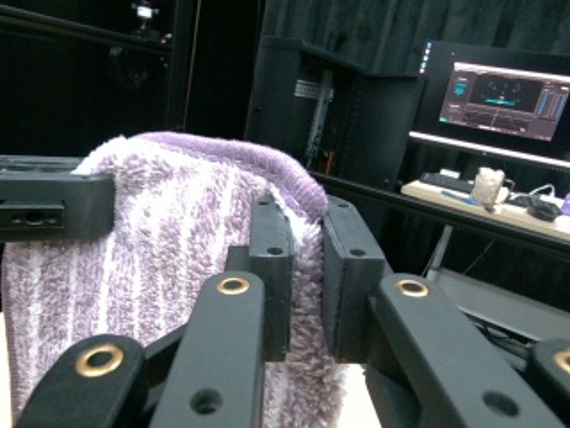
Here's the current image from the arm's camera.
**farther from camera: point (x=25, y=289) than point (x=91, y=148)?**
no

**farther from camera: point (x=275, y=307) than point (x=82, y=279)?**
no

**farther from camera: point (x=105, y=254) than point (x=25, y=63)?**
no

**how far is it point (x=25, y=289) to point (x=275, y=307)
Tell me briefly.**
Roughly 0.107 m.

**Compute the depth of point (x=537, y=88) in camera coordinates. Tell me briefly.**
Point (x=537, y=88) sits about 1.355 m away.

